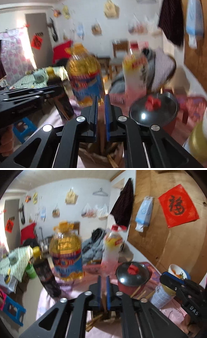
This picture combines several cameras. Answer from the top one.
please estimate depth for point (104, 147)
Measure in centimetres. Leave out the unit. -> 25.0
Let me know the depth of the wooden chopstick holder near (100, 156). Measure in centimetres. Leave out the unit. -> 22.6
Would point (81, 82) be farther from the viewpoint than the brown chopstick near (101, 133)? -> yep
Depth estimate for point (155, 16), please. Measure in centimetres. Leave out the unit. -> 169.1
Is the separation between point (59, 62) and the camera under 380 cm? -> yep
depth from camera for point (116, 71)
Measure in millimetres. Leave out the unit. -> 2332
